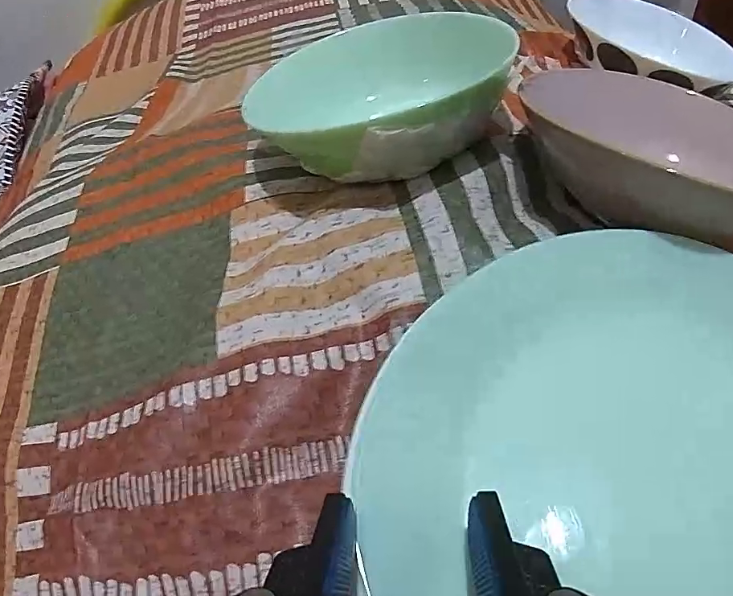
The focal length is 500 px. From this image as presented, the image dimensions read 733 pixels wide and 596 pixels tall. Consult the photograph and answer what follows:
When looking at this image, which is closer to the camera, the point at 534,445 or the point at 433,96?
the point at 534,445

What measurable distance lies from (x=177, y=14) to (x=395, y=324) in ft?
2.06

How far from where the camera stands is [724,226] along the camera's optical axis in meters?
0.15

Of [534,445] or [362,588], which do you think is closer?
[362,588]

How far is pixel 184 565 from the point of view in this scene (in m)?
0.14

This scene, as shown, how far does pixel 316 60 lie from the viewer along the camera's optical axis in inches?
10.87

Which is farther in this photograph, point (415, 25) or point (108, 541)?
point (415, 25)

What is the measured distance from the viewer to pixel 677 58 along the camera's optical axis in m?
0.31

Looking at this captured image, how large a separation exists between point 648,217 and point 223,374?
0.17m

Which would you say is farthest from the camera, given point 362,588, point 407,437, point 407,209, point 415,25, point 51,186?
point 51,186

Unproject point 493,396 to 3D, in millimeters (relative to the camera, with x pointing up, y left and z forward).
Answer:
(-29, -38, 140)

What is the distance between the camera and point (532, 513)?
0.12 meters

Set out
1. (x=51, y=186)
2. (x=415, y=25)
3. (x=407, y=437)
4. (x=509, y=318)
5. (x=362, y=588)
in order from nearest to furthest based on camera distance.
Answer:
(x=362, y=588), (x=407, y=437), (x=509, y=318), (x=415, y=25), (x=51, y=186)

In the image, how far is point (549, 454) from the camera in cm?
12.9

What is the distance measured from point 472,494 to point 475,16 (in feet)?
0.82

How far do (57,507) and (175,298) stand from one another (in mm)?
104

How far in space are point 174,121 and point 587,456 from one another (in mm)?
376

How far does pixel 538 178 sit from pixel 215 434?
0.18 meters

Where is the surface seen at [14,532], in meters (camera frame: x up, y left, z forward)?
(-0.088, 0.152, 0.151)

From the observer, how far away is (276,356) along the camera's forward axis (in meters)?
0.18

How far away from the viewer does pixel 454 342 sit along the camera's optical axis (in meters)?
0.15

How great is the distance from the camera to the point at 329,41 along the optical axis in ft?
0.92

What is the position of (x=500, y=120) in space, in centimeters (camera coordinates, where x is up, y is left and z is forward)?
(9.9, -6.9, 25.0)
